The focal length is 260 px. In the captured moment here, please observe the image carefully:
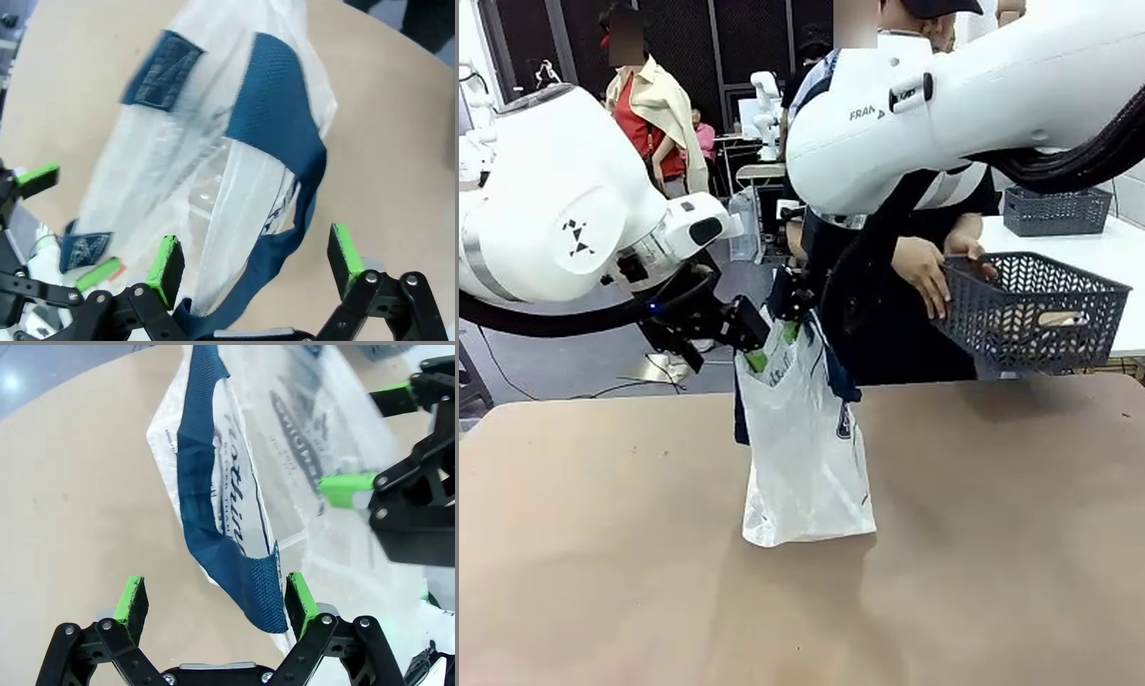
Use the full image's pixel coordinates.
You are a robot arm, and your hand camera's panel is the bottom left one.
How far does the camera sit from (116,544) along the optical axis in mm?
348

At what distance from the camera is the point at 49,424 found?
13.05 inches

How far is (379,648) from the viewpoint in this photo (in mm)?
79

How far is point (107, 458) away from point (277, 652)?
41.4cm

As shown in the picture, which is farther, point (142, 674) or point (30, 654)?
point (30, 654)

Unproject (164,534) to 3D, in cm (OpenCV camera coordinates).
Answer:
(-8.2, 1.9, 36.4)

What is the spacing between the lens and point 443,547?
73 mm

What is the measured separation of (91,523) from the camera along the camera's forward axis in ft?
1.121

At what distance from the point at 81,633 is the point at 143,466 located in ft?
0.997

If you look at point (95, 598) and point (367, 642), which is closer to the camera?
point (367, 642)

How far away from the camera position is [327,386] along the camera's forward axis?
0.141 meters

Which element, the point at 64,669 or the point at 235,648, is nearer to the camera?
the point at 64,669

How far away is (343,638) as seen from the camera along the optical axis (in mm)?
93

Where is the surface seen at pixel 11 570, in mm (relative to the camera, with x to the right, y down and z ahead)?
(-335, 79, 306)

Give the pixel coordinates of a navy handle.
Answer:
[234, 566]

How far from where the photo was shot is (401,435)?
48.4 cm

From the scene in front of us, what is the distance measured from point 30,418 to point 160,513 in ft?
0.941

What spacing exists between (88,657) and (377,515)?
0.447 ft
